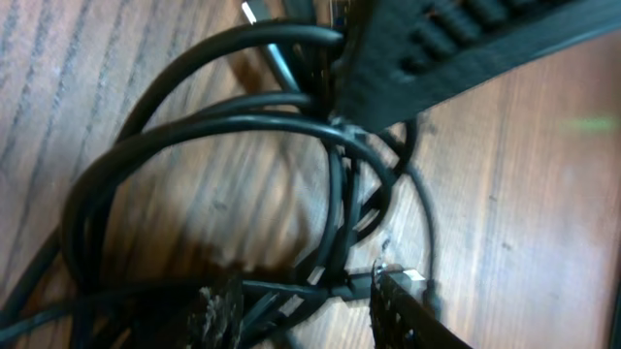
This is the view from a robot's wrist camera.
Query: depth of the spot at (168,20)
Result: It's roughly 10.7 centimetres from the lens.
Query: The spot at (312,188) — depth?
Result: Roughly 13.5 centimetres from the viewpoint.
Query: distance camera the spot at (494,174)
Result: Roughly 19.2 centimetres from the viewpoint.
